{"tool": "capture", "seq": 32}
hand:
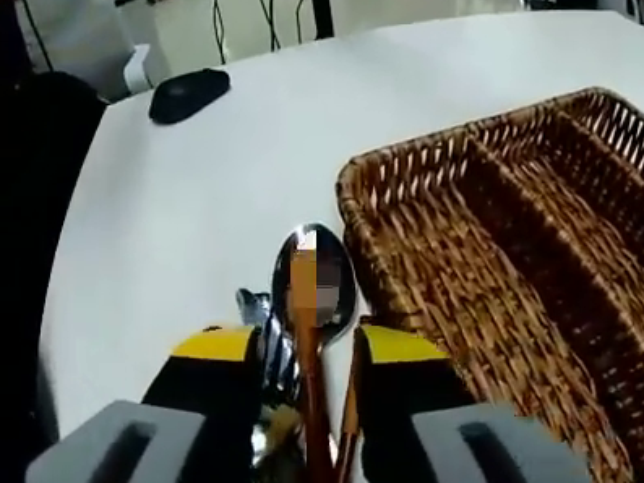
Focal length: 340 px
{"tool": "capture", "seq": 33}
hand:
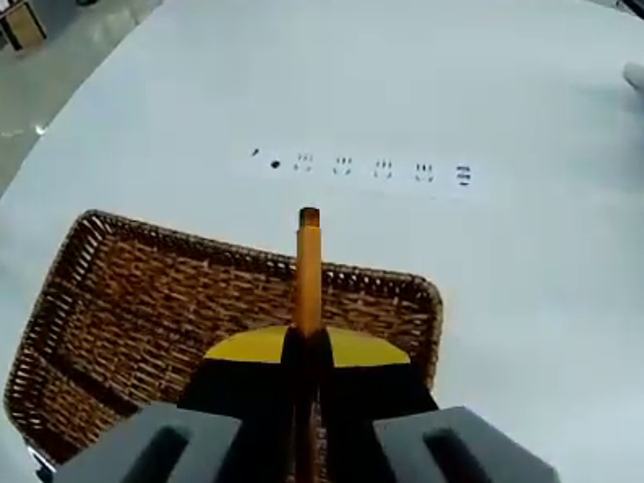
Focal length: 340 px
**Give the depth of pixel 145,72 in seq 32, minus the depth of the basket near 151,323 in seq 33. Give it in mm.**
377 millimeters.

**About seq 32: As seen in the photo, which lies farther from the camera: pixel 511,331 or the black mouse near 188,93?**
The black mouse near 188,93.

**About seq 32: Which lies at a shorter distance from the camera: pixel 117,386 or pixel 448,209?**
Pixel 117,386.

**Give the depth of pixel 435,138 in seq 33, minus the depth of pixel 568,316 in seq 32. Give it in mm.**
220 millimeters.

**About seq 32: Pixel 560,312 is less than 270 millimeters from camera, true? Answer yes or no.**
Yes.

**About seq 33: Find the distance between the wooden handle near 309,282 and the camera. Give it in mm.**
~122 millimeters.

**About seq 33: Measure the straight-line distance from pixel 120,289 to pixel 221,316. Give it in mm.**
~119 millimeters.

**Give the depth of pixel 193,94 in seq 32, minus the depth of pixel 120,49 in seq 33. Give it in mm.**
-266 millimeters.

